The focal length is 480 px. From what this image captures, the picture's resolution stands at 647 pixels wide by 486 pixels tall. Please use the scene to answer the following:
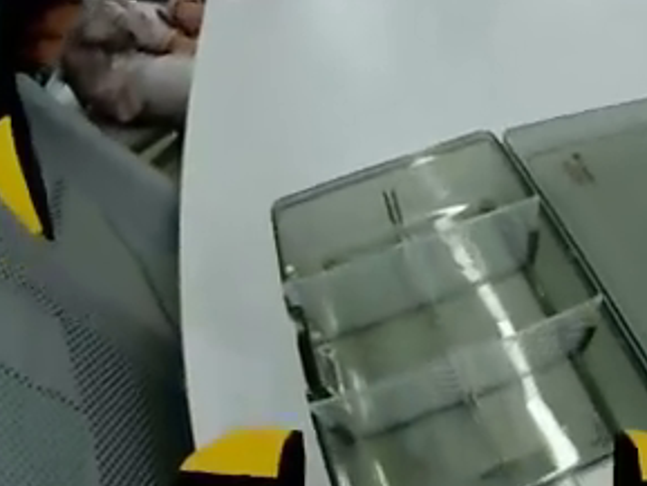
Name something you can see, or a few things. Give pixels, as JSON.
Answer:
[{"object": "box", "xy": [437, 350]}, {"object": "mesh chair", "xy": [14, 397]}]

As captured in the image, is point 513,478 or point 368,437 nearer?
point 513,478

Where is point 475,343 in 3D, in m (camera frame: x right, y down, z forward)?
(0.068, 0.047, 0.204)

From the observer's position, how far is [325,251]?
0.25 metres

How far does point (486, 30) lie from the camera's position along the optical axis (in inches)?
13.97

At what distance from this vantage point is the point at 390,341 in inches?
8.63

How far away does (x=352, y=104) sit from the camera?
33.8cm

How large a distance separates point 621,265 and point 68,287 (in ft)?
0.96

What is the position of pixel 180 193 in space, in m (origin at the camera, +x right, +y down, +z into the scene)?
(-0.109, -0.035, 0.344)

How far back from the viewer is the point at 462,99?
307 millimetres

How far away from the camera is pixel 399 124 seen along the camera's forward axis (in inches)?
12.20

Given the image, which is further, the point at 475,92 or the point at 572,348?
the point at 475,92

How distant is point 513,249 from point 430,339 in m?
0.06

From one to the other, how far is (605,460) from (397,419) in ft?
0.30

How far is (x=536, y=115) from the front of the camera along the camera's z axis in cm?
27.8

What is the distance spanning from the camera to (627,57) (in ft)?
0.94

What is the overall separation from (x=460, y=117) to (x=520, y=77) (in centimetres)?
6.3

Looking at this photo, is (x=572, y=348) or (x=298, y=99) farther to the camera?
(x=298, y=99)
